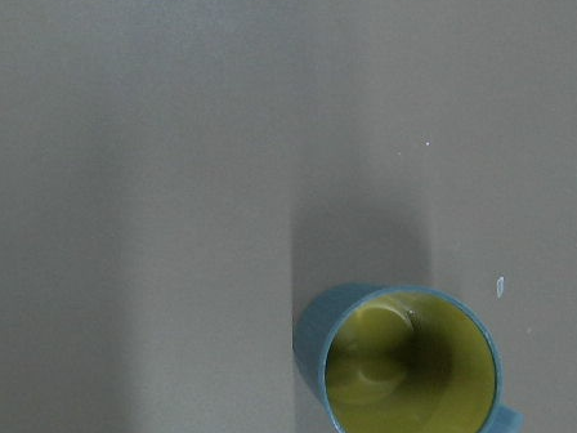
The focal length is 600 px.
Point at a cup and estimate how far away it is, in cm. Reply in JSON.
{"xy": [411, 376], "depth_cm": 35.9}
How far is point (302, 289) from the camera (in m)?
0.366
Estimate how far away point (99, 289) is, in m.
0.364
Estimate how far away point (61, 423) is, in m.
0.362
